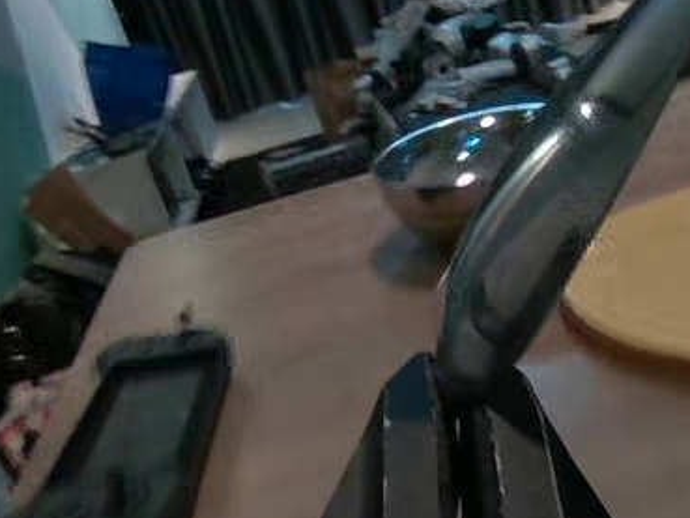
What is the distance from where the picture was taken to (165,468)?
14.98 inches

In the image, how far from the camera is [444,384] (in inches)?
3.40

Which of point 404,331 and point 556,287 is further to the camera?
point 404,331

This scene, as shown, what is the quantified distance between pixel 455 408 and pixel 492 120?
53.8cm

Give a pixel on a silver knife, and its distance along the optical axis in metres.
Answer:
(576, 165), 0.083 metres

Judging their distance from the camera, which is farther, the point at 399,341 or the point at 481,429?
the point at 399,341

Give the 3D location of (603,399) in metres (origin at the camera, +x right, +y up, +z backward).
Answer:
(0.127, -0.069, -0.366)

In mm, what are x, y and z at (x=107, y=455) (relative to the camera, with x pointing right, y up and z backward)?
(-126, -105, -408)

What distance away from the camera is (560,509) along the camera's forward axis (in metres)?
0.070

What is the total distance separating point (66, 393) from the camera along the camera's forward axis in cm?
53.9

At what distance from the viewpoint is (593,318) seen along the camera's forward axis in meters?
0.409

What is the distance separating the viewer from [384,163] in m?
0.583

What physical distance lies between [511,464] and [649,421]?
0.299 metres

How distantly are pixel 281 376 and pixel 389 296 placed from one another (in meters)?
0.101

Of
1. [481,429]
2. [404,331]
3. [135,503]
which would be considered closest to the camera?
[481,429]

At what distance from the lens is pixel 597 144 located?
83 millimetres

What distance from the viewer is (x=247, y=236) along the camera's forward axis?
29.60 inches

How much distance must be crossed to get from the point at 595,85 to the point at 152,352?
42.7 centimetres
